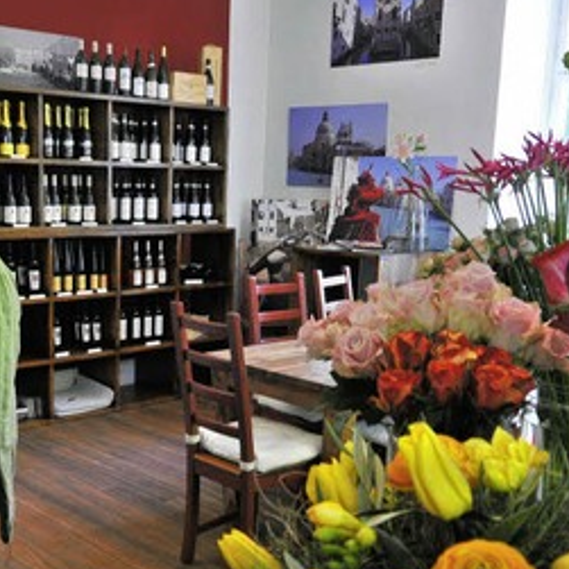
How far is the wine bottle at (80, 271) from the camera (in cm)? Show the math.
Opposite edges: (78, 244), (82, 294)
Actual span: about 30.7 cm
Span in pixels = sqrt((82 - 78)^2 + (294 - 244)^2) = 50 px
Focal length: about 810 px
Depth = focal length * actual span / span in pixels = 810 * 30.7 / 50 = 497.3 cm
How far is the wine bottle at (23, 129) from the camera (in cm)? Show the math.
Opposite edges: (20, 99), (22, 158)
Actual span: about 34.2 cm
Span in pixels = sqrt((22 - 20)^2 + (158 - 99)^2) = 59 px
Depth = focal length * actual span / span in pixels = 810 * 34.2 / 59 = 469.5 cm
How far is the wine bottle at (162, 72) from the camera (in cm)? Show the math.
Opposite edges: (163, 46), (162, 99)
Actual span: about 35.2 cm
Span in pixels = sqrt((163 - 162)^2 + (99 - 46)^2) = 53 px
Depth = focal length * actual span / span in pixels = 810 * 35.2 / 53 = 538.0 cm
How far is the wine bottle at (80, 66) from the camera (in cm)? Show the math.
Opposite edges: (82, 41), (80, 91)
Actual span: about 30.9 cm
Span in pixels = sqrt((82 - 80)^2 + (91 - 41)^2) = 50 px
Depth = focal length * actual span / span in pixels = 810 * 30.9 / 50 = 500.6 cm
